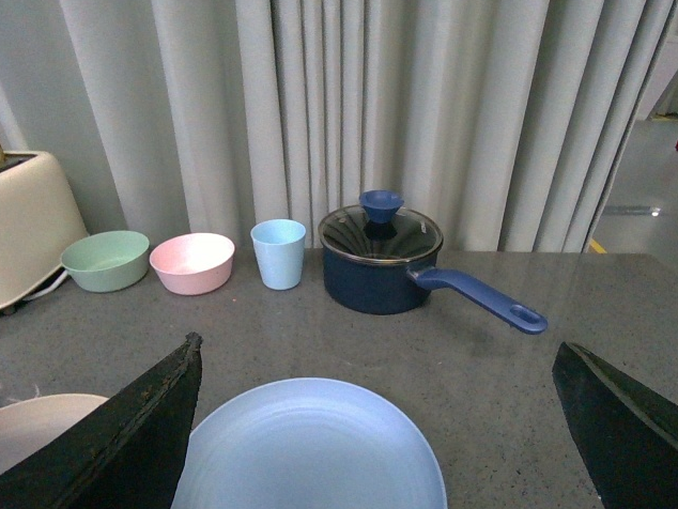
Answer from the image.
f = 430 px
**From the camera, how far is the spot at pixel [594, 290]? No need to be exact. Answer in a sentence.**
The spot at pixel [594, 290] appears at a camera distance of 626 mm.

**From the camera, how far is the spot at pixel [335, 180]? No need to be exact. Answer in a sentence.**
The spot at pixel [335, 180] appears at a camera distance of 649 mm.

**From the camera, how far is the spot at pixel [46, 313]? No need to be exact. Answer in a sentence.**
The spot at pixel [46, 313] appears at a camera distance of 552 mm.

